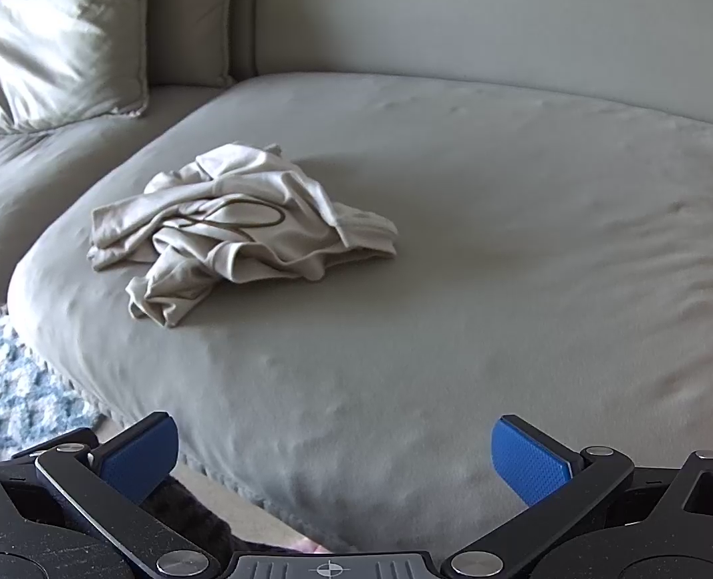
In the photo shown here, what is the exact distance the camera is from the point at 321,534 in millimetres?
292

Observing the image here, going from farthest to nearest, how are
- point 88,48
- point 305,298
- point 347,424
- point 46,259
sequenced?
point 88,48 → point 46,259 → point 305,298 → point 347,424

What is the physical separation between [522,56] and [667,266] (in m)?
0.40

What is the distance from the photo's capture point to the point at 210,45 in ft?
2.66

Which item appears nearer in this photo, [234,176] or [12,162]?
[234,176]

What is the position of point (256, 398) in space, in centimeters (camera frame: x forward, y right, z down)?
(33.8, -7.0, 7.6)

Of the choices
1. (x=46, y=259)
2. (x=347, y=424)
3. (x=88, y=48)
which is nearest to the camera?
(x=347, y=424)

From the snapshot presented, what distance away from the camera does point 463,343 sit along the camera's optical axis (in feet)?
1.10

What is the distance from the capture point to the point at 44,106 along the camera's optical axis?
0.83 meters

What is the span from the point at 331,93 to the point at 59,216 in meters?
0.45

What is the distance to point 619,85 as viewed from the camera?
0.55 meters

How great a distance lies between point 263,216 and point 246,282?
6.1 centimetres

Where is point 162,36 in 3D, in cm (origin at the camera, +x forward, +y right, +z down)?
(79.4, -35.4, -47.7)

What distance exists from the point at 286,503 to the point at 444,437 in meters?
0.11

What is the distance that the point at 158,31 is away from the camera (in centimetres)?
79.2

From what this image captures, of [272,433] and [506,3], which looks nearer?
[272,433]

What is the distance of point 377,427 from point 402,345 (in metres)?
0.06

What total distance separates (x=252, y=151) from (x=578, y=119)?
0.38 meters

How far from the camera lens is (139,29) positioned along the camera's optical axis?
0.75 meters

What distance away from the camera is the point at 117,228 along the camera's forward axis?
0.46 metres

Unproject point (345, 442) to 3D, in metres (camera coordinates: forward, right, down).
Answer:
(0.304, -0.007, 0.096)

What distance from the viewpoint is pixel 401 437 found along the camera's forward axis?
0.30m

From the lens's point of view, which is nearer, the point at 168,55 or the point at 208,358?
the point at 208,358
